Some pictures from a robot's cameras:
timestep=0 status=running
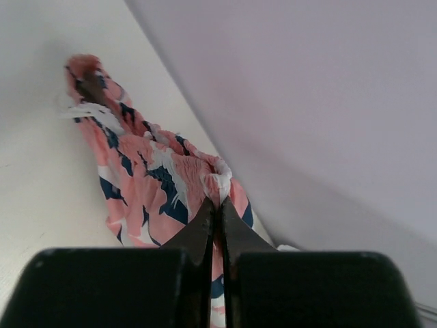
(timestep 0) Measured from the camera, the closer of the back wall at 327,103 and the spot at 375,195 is the back wall at 327,103.
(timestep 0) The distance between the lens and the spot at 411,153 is 46.2 centimeters.
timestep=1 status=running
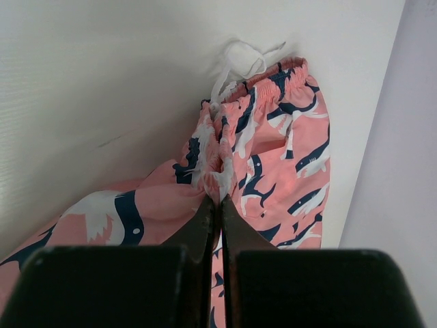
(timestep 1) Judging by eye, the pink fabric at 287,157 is 35.8 centimeters from the camera.
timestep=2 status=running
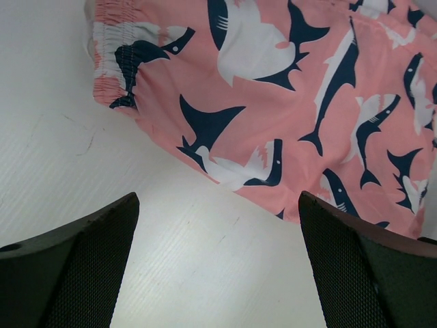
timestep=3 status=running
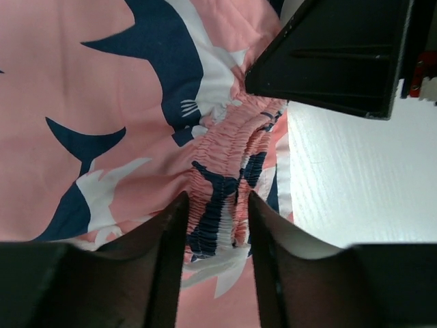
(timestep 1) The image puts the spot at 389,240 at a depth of 61.3 centimeters.
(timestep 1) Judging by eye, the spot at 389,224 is 60.1 centimeters from the camera.
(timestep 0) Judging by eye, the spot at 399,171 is 50.1 centimeters from the camera.
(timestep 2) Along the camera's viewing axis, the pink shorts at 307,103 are 25.6 centimeters out.
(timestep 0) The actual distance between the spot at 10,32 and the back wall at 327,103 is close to 49.4 centimeters.
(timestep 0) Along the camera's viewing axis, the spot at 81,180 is 46.1 centimeters out.
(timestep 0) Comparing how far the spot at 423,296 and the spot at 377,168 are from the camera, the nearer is the spot at 377,168.
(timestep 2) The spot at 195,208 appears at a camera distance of 27.4 centimeters.
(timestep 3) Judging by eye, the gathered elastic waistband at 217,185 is 16.0 centimeters from the camera.
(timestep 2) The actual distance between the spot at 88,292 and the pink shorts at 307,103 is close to 23.0 centimeters.
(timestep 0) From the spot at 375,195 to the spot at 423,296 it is 45.2 centimeters.
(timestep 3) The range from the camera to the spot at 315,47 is 12.0 centimeters.
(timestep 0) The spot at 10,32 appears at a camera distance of 37.7 centimeters.
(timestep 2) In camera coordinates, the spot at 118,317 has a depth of 25.6 centimeters.
